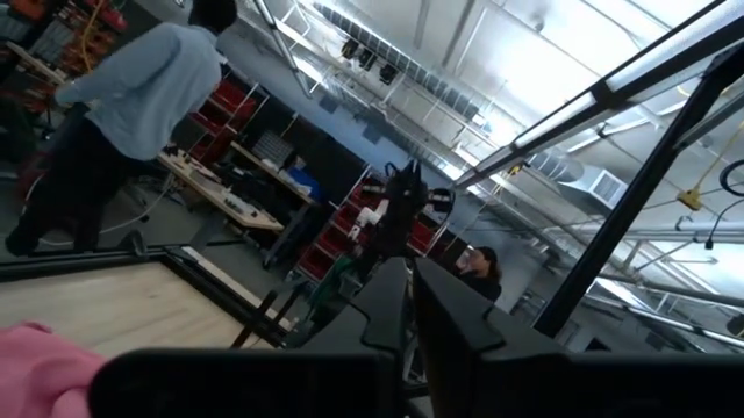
How far must the fingertips go to be at the pink cloth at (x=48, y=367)?
(a) 5 in (b) 11 in (c) 8 in (d) 16 in
-> d
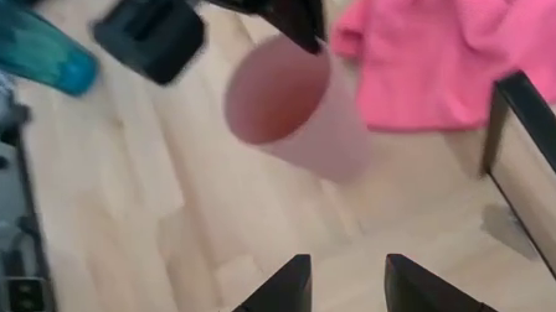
How far must the fingertips go to be at the pink cloth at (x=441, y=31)?
(a) 12 in (b) 7 in
-> a
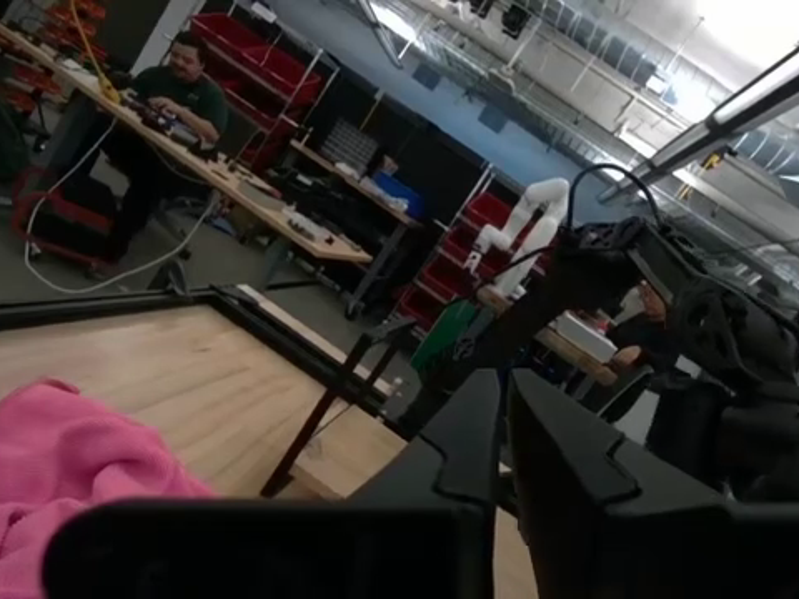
How far must the fingertips go to be at the pink cloth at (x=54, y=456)?
(a) 9 in (b) 4 in (c) 15 in (d) 6 in
-> c
